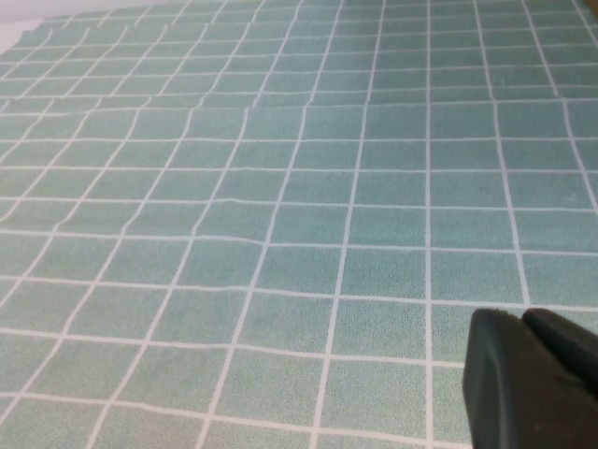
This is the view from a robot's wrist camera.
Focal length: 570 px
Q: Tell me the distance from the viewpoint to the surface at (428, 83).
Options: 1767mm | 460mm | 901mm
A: 460mm
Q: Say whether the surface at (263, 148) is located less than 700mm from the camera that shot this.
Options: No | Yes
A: Yes
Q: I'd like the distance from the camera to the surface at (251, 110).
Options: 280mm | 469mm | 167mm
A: 469mm
